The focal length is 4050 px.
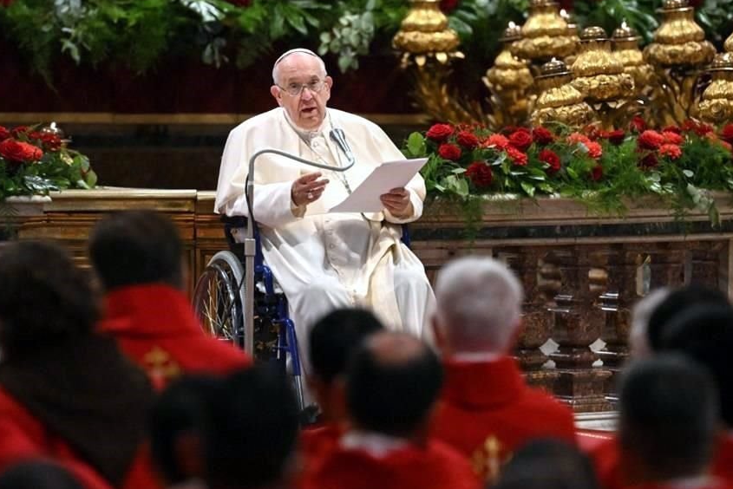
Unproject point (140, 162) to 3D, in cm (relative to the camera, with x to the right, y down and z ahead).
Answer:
(-134, -49, 2401)

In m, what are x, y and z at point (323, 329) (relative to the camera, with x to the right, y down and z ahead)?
(-0.09, 0.18, 8.55)

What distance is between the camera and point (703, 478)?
21.6ft

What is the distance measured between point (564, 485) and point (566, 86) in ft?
46.0

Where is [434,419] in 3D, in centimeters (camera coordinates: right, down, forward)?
(14, 35, 817)

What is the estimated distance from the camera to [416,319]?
15.9m

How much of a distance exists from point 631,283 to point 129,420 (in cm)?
986

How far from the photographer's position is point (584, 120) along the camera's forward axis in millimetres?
20139

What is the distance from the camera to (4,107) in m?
23.4

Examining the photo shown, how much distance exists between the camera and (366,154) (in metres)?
17.1

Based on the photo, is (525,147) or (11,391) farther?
(525,147)

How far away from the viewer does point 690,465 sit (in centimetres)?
658

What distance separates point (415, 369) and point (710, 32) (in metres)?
17.6

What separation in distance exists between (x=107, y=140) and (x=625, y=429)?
1722 cm

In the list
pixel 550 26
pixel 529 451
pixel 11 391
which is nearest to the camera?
pixel 529 451

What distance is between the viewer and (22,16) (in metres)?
22.2

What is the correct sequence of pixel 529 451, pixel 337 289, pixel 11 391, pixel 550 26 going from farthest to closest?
pixel 550 26 → pixel 337 289 → pixel 11 391 → pixel 529 451

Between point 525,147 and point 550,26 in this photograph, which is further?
point 550,26

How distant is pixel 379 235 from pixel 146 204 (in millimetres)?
2332

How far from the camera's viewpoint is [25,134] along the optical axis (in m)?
17.9

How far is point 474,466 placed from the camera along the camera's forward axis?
839 cm

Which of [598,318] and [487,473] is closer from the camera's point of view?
[487,473]

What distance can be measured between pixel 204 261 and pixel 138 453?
1039 cm
